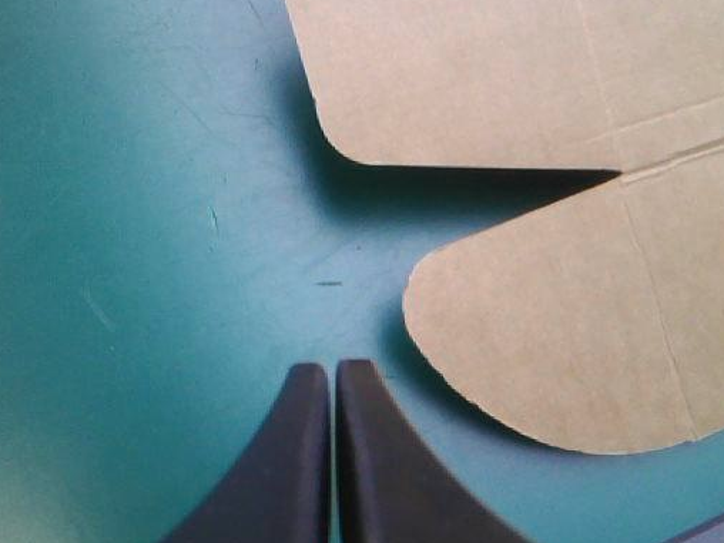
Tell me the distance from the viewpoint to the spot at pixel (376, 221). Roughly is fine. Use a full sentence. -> The camera is separated from the spot at pixel (376, 221) by 28 cm.
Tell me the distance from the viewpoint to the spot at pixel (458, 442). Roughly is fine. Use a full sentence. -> The camera is separated from the spot at pixel (458, 442) by 26 cm.
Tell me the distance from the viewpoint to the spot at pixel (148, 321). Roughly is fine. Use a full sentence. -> The camera is separated from the spot at pixel (148, 321) by 26 cm.
